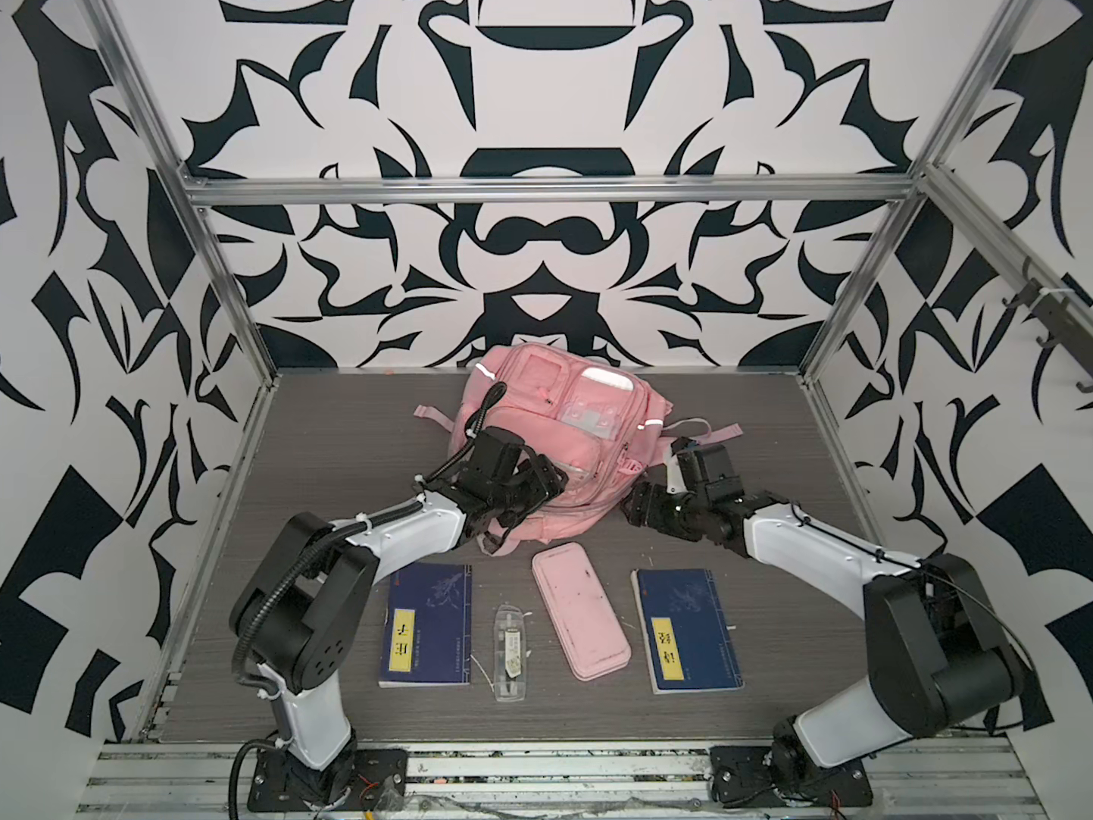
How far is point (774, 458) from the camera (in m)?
1.113
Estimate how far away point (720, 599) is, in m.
0.924
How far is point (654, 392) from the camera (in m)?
1.145
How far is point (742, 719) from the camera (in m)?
0.817
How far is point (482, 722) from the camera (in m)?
0.808
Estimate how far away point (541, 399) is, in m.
1.136
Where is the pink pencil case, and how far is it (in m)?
(592, 637), 0.856 m
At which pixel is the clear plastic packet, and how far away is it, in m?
(509, 623), 0.885 m
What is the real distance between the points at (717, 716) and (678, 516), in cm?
29.2
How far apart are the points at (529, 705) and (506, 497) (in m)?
0.304
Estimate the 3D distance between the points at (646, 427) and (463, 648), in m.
0.523
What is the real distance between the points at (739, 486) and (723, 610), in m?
0.275
